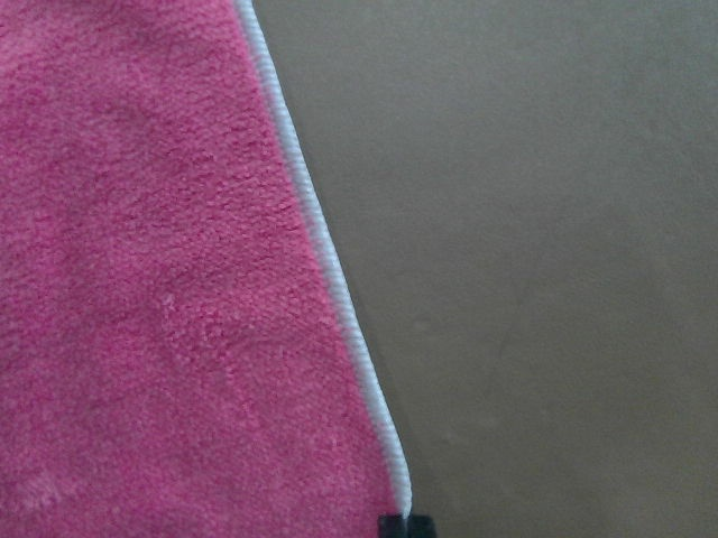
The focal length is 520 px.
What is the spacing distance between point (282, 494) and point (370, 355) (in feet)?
0.174

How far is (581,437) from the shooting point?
0.160m

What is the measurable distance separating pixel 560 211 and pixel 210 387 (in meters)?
0.126

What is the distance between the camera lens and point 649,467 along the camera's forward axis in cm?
15.8

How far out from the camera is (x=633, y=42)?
16.3cm

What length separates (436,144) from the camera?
168mm

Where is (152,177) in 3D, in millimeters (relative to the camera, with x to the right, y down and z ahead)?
(-71, -30, 176)

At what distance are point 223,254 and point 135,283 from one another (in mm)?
32

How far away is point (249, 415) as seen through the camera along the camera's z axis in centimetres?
16.9

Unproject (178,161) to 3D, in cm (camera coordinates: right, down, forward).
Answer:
(-6.1, -3.6, 17.5)

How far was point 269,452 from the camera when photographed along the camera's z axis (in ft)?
0.551

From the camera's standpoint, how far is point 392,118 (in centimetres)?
16.9

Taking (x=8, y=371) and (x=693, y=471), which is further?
(x=8, y=371)

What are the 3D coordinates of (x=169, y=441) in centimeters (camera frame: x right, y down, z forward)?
(-6.3, 5.7, 17.1)

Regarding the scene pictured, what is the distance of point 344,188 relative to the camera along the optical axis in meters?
0.170

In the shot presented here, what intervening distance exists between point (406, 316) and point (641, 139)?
0.301 feet

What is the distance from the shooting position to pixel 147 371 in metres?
0.173

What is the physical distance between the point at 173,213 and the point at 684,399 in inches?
6.80

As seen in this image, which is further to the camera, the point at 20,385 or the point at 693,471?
the point at 20,385
